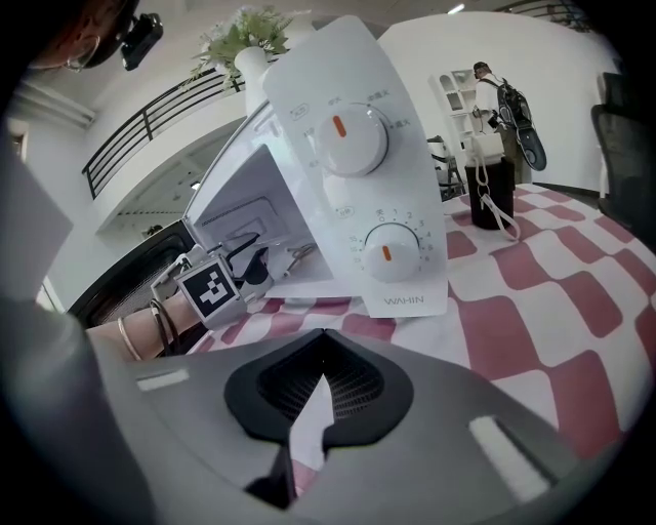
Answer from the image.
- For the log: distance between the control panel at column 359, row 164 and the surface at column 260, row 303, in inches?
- Around 13.5 inches
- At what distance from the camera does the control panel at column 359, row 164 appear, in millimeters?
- Around 71 millimeters
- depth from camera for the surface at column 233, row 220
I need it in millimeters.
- Around 370 millimeters
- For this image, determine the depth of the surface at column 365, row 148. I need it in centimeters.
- Around 6.6 centimeters
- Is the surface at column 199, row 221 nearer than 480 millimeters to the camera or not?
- Yes
